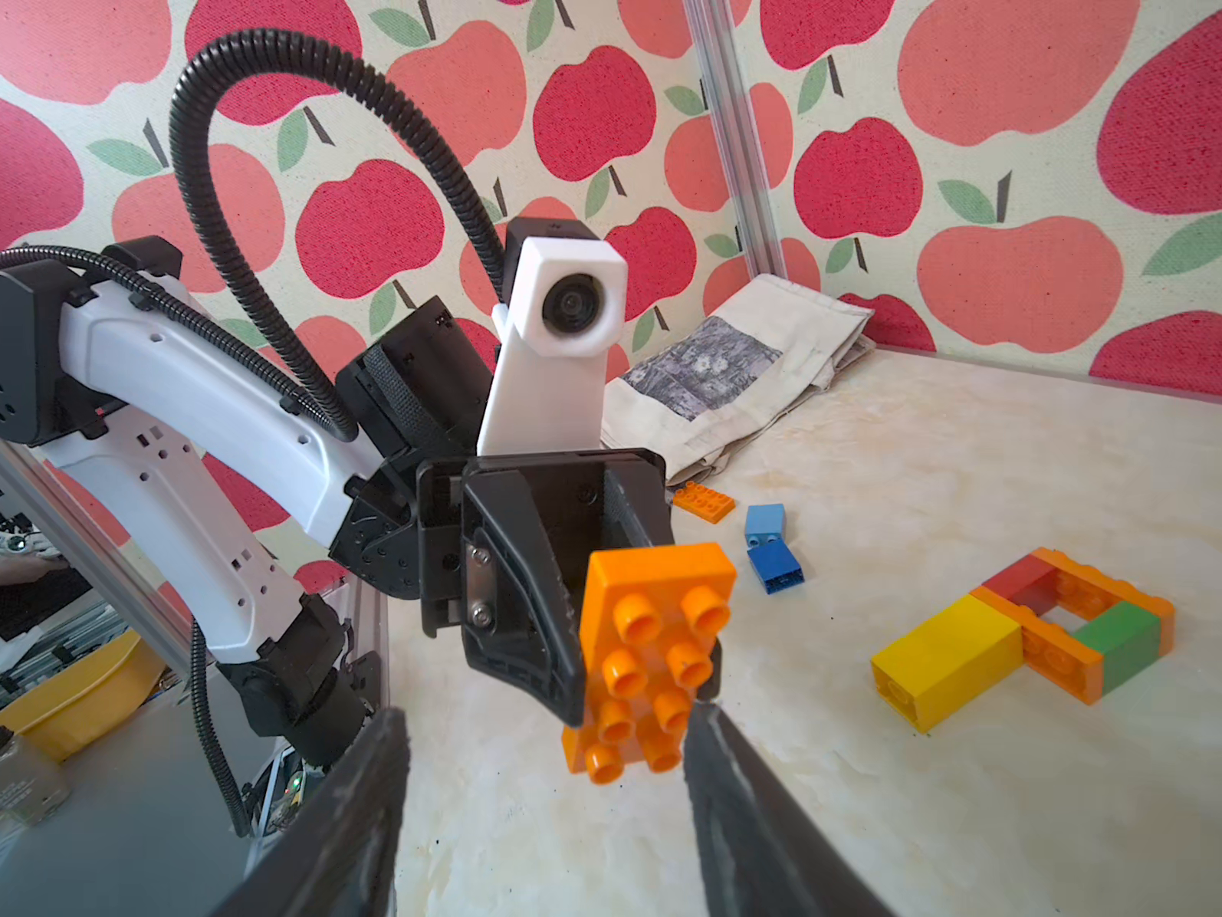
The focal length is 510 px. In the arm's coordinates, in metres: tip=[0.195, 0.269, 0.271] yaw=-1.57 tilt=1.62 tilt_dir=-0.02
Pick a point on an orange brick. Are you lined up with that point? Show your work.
Orange brick: at (658, 592)
Going straight down, the gripper lands: below the image
Offset right in the image ≈ 0.026 m
Offset up in the image ≈ 0.033 m
Image right, in the arm's axes = (cos(yaw), sin(yaw)) = (cos(-1.57), sin(-1.57)) = (0.001, -1.000)
Image up, in the arm's axes = (-sin(yaw), cos(yaw)) = (1.000, 0.001)
Move = offset right * image right + offset up * image up = 0.026 * (0.001, -1.000) + 0.033 * (1.000, 0.001) = (0.033, -0.026) m
New position = tip + move = (0.195, 0.269) + (0.033, -0.026) = (0.228, 0.243) m
Distance to move = sqrt(0.033^2 + (-0.026)^2) = 0.042 m
Lined up (within 0.02 m)? 0.042 >= 0.02, so no
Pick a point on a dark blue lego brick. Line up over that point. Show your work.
Dark blue lego brick: at (770, 557)
Going straight down, the gripper lands: below the image
Offset right in the image ≈ 0.112 m
Offset up in the image ≈ 0.304 m
Image right, in the arm's axes = (cos(yaw), sin(yaw)) = (cos(-1.57), sin(-1.57)) = (0.001, -1.000)
Image up, in the arm's axes = (-sin(yaw), cos(yaw)) = (1.000, 0.001)
Move = offset right * image right + offset up * image up = 0.112 * (0.001, -1.000) + 0.304 * (1.000, 0.001) = (0.304, -0.112) m
New position = tip + move = (0.195, 0.269) + (0.304, -0.112) = (0.499, 0.157) m
Distance to move = sqrt(0.304^2 + (-0.112)^2) = 0.324 m
Lined up before moving (within 0.02 m)? 0.324 >= 0.02, so no
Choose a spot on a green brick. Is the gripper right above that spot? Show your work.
Green brick: at (1123, 634)
Going straight down, the gripper lands: below the image
Offset right in the image ≈ 0.246 m
Offset up in the image ≈ 0.152 m
Image right, in the arm's axes = (cos(yaw), sin(yaw)) = (cos(-1.57), sin(-1.57)) = (0.001, -1.000)
Image up, in the arm's axes = (-sin(yaw), cos(yaw)) = (1.000, 0.001)
Move = offset right * image right + offset up * image up = 0.246 * (0.001, -1.000) + 0.152 * (1.000, 0.001) = (0.152, -0.246) m
New position = tip + move = (0.195, 0.269) + (0.152, -0.246) = (0.347, 0.023) m
Distance to move = sqrt(0.152^2 + (-0.246)^2) = 0.289 m
Lined up (within 0.02 m)? 0.289 >= 0.02, so no
